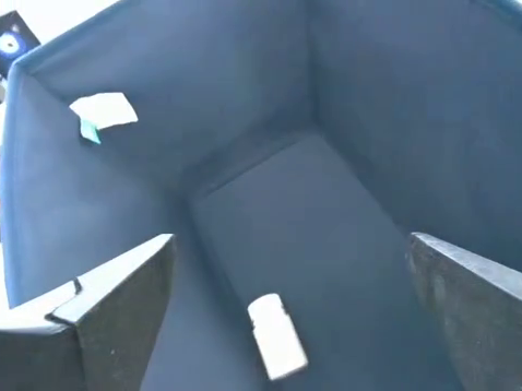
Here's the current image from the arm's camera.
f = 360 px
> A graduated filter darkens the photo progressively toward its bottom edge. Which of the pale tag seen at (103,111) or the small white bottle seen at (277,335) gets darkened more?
the small white bottle
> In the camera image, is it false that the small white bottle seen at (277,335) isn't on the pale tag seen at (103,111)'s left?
no
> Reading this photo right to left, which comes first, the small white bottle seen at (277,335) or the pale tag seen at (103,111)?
the small white bottle
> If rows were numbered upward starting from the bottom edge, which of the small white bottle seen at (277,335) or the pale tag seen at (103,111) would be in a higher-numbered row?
the pale tag
